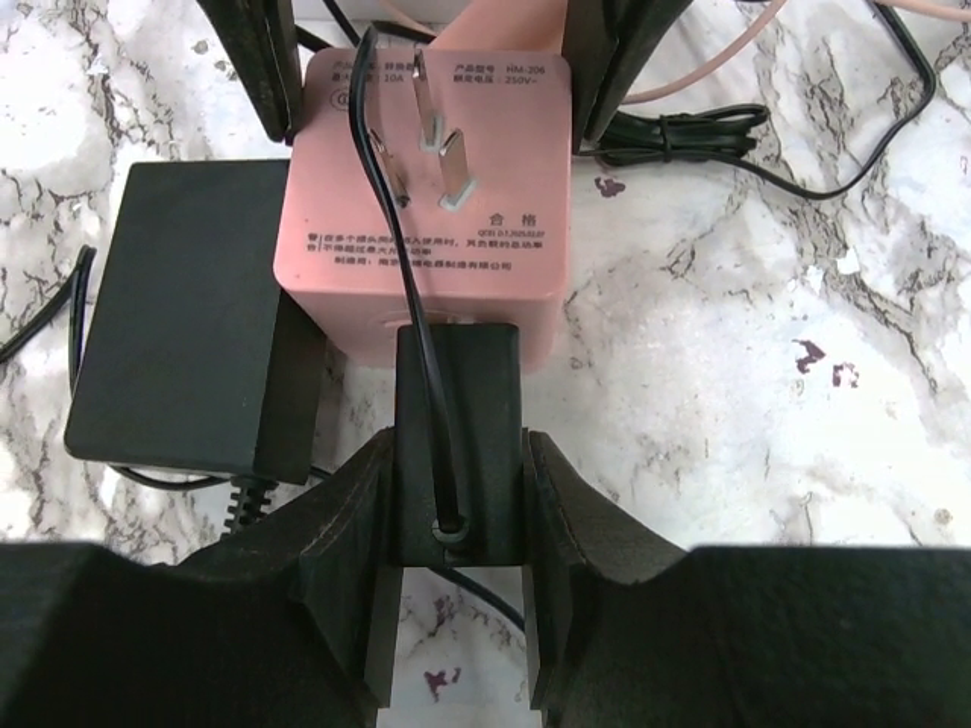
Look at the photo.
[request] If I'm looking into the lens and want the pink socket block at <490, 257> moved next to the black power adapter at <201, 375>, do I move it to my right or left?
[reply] right
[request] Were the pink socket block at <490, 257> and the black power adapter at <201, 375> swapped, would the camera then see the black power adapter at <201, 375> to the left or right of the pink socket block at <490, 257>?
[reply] right
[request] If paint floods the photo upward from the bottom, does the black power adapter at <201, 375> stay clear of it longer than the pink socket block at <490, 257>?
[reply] no
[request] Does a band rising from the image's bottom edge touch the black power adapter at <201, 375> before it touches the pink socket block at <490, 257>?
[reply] yes
